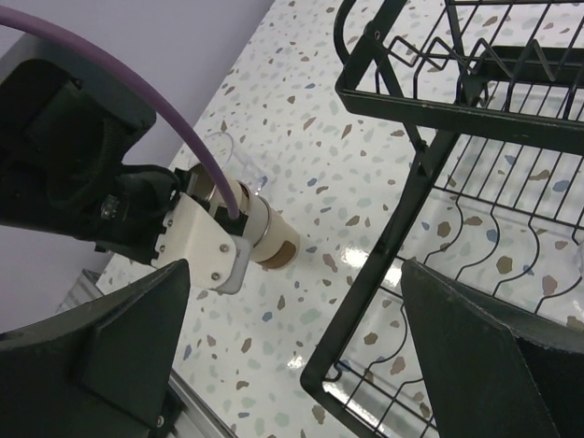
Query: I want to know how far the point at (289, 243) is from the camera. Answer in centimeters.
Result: 47.0 cm.
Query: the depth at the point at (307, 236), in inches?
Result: 19.4 in.
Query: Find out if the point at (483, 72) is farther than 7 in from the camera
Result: Yep.
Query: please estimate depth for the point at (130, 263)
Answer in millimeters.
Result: 666 mm.
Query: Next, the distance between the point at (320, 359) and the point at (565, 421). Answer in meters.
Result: 0.311 m.
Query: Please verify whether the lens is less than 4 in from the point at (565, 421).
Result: Yep.
